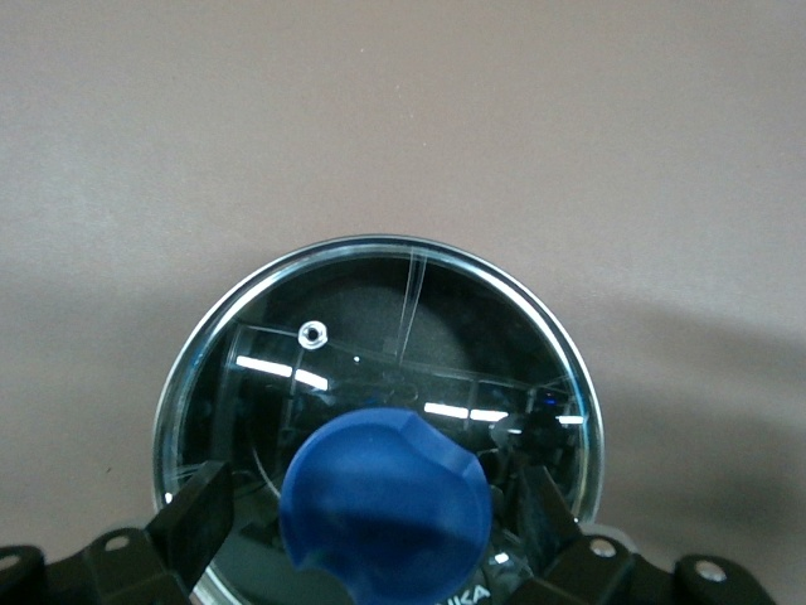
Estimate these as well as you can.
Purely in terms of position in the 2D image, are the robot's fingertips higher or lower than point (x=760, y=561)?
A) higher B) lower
A
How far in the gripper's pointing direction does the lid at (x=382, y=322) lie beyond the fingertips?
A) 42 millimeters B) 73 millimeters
A
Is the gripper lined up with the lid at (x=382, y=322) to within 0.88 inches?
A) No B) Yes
A
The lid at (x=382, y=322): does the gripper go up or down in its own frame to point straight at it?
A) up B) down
A
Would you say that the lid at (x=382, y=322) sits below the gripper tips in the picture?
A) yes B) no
B
